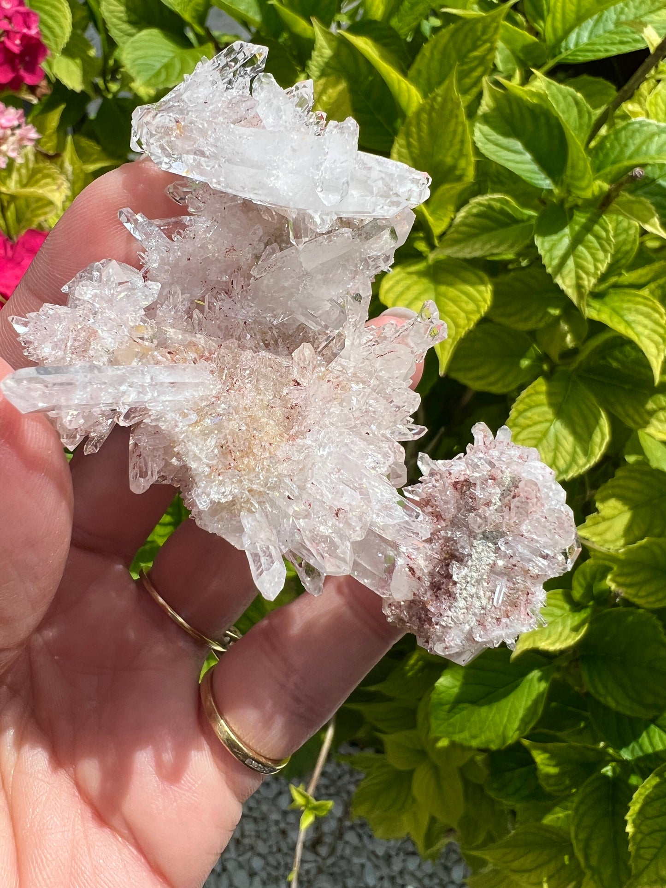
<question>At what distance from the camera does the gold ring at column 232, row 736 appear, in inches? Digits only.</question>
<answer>8.1</answer>
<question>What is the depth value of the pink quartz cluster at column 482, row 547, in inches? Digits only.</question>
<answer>7.3</answer>
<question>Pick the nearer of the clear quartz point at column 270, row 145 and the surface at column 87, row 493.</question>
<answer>clear quartz point at column 270, row 145</answer>
